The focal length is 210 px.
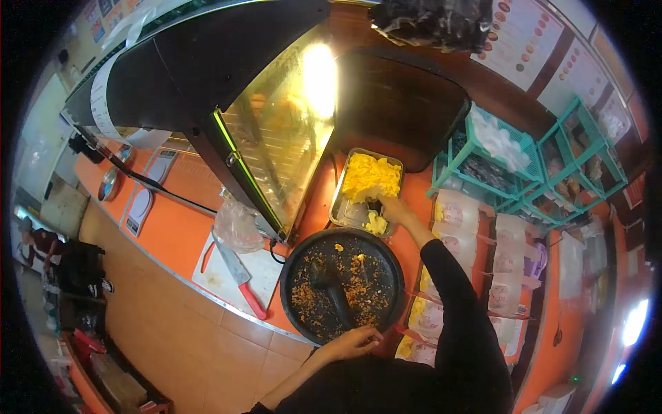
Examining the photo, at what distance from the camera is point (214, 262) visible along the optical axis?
0.618 metres

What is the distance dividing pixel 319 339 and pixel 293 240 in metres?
0.300

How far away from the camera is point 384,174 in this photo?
70.3 centimetres

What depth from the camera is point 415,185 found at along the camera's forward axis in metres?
0.789

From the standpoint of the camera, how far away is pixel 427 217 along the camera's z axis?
27.87 inches

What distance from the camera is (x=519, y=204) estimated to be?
565 mm

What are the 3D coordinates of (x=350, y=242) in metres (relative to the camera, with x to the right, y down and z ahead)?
(0.046, 0.084, 0.629)

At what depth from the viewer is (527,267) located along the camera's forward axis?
22.18 inches

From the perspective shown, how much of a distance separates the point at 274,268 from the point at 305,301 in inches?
5.57

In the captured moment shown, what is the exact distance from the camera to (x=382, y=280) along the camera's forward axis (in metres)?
0.592

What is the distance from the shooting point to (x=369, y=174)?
2.298ft

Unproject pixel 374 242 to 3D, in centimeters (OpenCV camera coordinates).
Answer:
(11.9, 8.4, 62.4)

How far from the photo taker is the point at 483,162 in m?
0.527

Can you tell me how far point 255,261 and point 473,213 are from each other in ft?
2.523

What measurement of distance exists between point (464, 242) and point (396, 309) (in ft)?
1.078

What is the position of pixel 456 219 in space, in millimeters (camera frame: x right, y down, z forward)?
(433, 18, 664)
